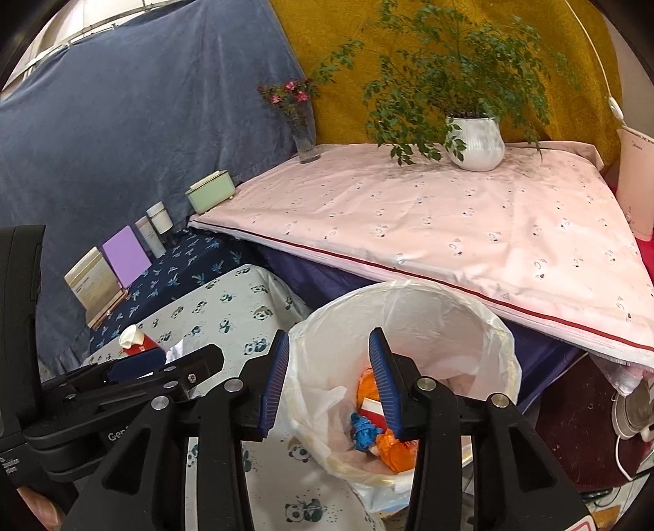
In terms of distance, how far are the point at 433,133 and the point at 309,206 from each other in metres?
0.356

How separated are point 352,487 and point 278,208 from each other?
63.6cm

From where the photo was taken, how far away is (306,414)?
22.5cm

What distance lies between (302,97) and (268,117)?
0.808 feet

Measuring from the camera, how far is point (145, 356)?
0.518 ft

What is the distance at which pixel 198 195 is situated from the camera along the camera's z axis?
2.772ft

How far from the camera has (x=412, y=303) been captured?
33.3 cm

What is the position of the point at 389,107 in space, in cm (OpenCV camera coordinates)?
(13.5, -37.5, 46.6)

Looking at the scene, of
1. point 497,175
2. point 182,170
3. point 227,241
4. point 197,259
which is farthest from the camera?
point 182,170

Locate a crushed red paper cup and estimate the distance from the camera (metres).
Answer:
[137, 341], 0.298 metres

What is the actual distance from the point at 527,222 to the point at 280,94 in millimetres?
988

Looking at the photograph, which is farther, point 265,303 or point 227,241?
point 227,241

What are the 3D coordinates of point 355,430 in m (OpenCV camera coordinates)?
(0.041, 0.242, 0.339)

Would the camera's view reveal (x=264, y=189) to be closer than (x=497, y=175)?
No

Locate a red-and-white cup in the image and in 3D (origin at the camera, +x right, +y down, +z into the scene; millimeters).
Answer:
[373, 409], at (72, 219, 365)

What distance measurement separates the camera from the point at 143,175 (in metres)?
0.786

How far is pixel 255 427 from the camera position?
0.206 feet

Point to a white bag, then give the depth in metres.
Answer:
(429,311), 0.325 metres

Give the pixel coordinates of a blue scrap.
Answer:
(364, 431)

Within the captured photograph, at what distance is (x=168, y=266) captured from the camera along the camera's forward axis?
0.794 metres

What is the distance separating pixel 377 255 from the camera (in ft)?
1.163
